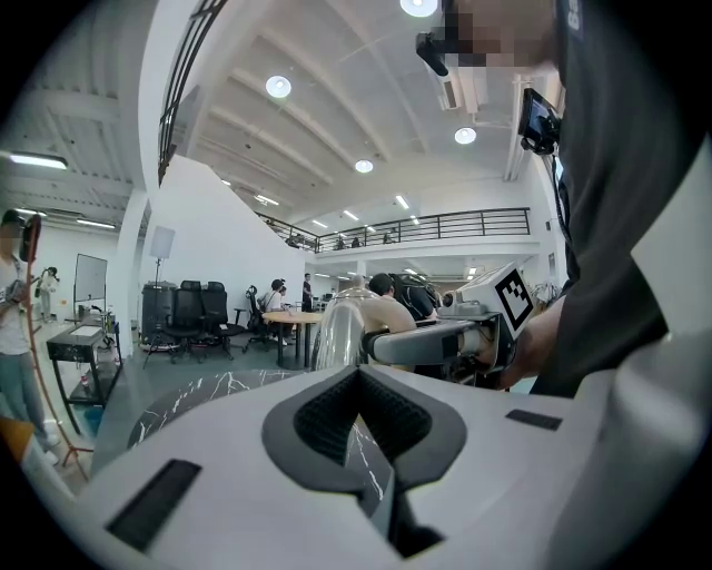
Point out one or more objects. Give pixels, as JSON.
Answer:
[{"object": "kettle", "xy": [337, 328]}]

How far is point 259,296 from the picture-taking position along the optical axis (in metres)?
3.301

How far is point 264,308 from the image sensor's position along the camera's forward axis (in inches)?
108.35
